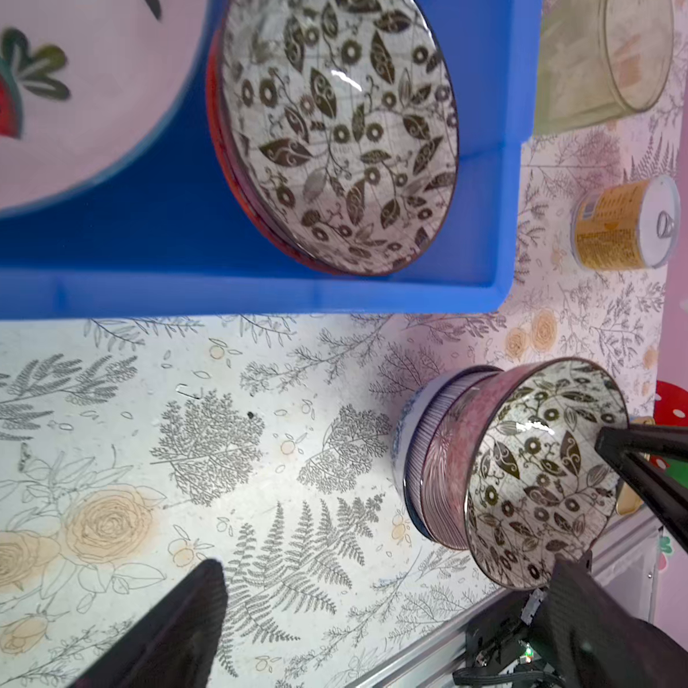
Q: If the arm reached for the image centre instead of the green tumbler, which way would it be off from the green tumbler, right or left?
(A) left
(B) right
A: (A) left
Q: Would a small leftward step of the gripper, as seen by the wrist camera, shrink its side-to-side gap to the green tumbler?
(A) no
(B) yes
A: (A) no
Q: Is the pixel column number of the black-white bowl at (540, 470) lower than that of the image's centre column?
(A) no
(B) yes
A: (A) no
